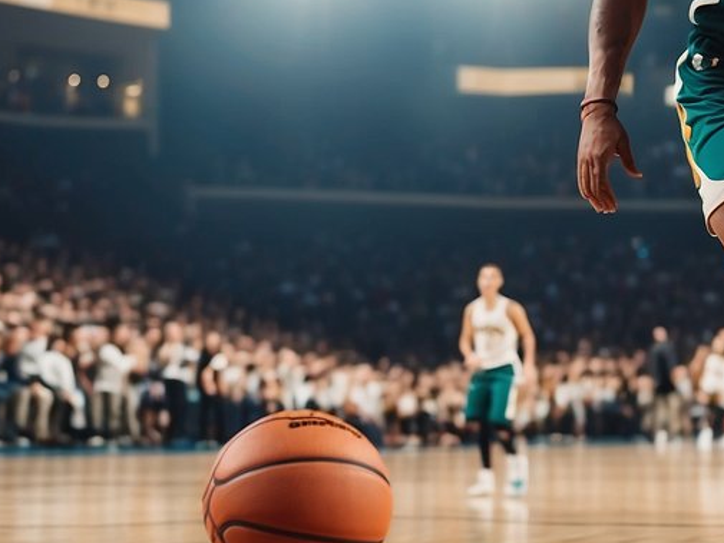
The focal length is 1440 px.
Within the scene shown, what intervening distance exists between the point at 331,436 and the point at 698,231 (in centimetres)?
2981

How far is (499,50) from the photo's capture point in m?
34.5

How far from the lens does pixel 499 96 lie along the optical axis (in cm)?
3453

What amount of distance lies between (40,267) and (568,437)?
29.4 feet

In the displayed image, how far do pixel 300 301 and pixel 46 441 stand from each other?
12.0m

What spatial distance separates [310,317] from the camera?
28391 millimetres

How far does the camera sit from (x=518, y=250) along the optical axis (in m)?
32.5

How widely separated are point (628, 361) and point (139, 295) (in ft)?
27.6

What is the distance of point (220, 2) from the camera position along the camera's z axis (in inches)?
1294

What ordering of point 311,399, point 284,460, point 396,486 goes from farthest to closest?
point 311,399 → point 396,486 → point 284,460

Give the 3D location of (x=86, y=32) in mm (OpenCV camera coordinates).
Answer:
(-5828, -5122, 31307)

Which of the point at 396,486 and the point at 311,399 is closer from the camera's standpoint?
the point at 396,486

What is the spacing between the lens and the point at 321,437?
3368 mm

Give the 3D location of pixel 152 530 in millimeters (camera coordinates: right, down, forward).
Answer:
(-768, 961, 5545)

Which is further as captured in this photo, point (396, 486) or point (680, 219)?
point (680, 219)

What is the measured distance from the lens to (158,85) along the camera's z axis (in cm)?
3227

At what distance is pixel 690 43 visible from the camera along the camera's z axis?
4.02m

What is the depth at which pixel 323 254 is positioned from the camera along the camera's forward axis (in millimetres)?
30803

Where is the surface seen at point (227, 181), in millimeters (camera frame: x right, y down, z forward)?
(-2845, -1942, 31207)

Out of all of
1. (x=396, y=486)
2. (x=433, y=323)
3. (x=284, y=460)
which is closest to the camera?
(x=284, y=460)

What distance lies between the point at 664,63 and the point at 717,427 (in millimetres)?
10726

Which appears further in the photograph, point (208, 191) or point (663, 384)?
point (208, 191)

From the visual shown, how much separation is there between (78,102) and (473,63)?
975 cm
